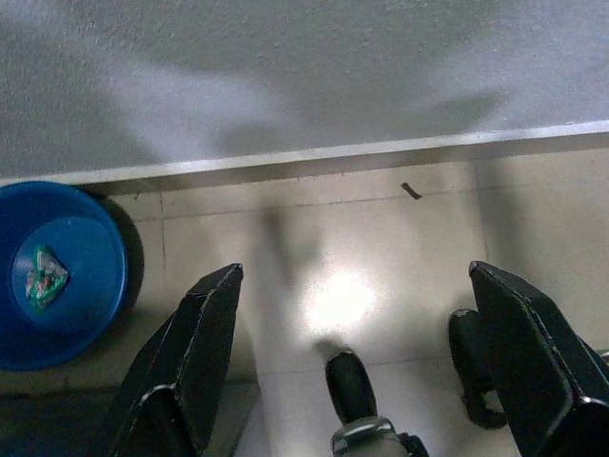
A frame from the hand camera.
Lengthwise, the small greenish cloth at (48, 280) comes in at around 10.9 cm.
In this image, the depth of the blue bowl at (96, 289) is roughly 69.1 cm.
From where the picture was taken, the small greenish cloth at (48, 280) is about 65.0 cm away.
